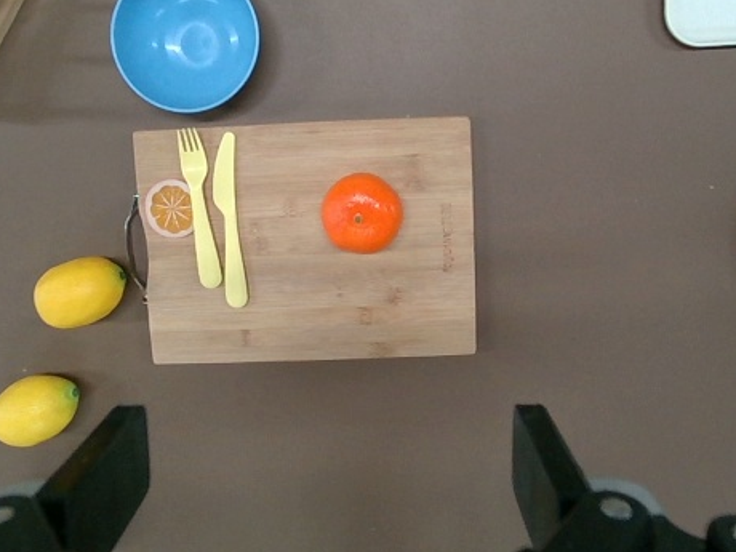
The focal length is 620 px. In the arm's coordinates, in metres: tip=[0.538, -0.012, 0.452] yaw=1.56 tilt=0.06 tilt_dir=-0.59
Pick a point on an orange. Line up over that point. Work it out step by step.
Orange: at (360, 210)
Where the gripper would land: (375, 191)
Gap right in the image ≈ -0.014 m
Gap up in the image ≈ -0.015 m
Image right, in the arm's axes = (cos(yaw), sin(yaw)) = (cos(1.56), sin(1.56)) = (0.011, 1.000)
Image up, in the arm's axes = (-sin(yaw), cos(yaw)) = (-1.000, 0.011)
Move = gap right · image right + gap up · image up = -0.014 · (0.011, 1.000) + (-0.015) · (-1.000, 0.011) = (0.015, -0.014) m
Goal = tip + move = (0.538, -0.012) + (0.015, -0.014) = (0.553, -0.026) m
Length of the move = √(0.015² + (-0.014)²) = 0.021 m
Lined up before the move (within 0.02 m)? 0.021 ≥ 0.02, so no
